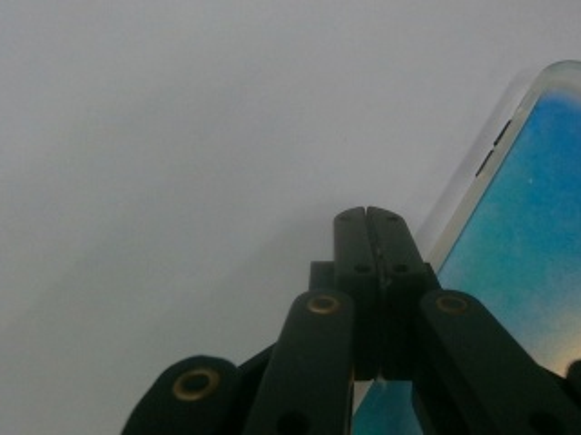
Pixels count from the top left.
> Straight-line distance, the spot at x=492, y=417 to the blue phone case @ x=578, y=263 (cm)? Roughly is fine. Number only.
9
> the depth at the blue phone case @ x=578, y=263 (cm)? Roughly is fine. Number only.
11
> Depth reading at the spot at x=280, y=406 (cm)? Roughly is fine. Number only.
5
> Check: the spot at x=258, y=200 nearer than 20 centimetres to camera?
yep
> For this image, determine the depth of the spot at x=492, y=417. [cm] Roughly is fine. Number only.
4
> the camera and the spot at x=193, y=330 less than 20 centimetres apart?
yep
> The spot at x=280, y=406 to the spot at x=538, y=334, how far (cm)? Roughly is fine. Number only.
7
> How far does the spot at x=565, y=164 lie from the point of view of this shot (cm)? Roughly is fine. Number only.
12
